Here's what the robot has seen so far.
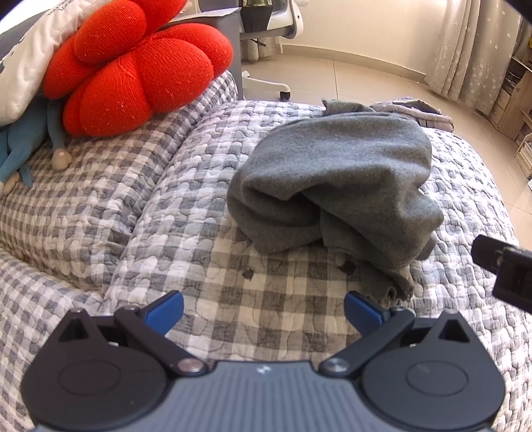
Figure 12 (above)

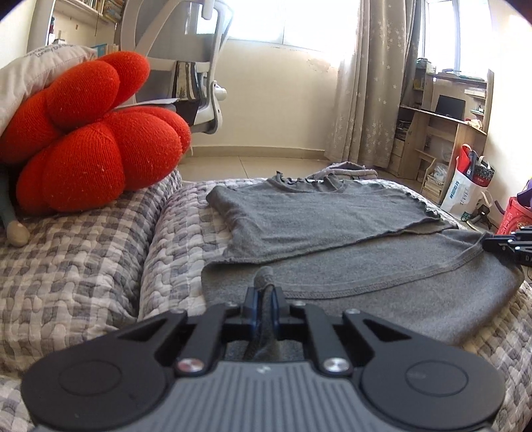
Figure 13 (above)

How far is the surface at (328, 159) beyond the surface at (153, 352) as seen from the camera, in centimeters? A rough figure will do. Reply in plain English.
In this image, the surface at (328, 159) is behind the surface at (153, 352) by roughly 212 cm.
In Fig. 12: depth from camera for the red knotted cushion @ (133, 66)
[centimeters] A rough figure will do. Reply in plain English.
The red knotted cushion @ (133, 66) appears at a camera distance of 28 cm.
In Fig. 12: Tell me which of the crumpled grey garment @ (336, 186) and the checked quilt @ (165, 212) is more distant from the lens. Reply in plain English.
In terms of distance to the camera, between the crumpled grey garment @ (336, 186) and the checked quilt @ (165, 212) the larger belongs to the checked quilt.
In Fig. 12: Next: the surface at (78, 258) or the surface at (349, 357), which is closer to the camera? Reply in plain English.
Comparing the surface at (78, 258) with the surface at (349, 357), the nearer to the camera is the surface at (349, 357).
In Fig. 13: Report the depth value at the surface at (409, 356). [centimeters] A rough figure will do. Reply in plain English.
Judging by eye, the surface at (409, 356) is 6 cm from the camera.
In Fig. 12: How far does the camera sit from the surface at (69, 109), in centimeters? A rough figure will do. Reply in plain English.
The camera depth at the surface at (69, 109) is 31 cm.
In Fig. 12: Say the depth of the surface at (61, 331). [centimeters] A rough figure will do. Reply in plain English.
The camera is separated from the surface at (61, 331) by 6 cm.
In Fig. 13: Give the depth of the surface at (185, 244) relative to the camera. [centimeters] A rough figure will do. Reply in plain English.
From where the picture was taken, the surface at (185, 244) is about 27 cm away.
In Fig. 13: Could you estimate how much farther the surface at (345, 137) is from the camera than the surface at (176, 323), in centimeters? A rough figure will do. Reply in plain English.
Behind the surface at (176, 323), at a greater camera distance, sits the surface at (345, 137), by 189 cm.
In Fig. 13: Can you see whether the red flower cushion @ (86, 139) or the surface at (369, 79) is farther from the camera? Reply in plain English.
Comparing the surface at (369, 79) and the red flower cushion @ (86, 139), the more distant object is the surface at (369, 79).
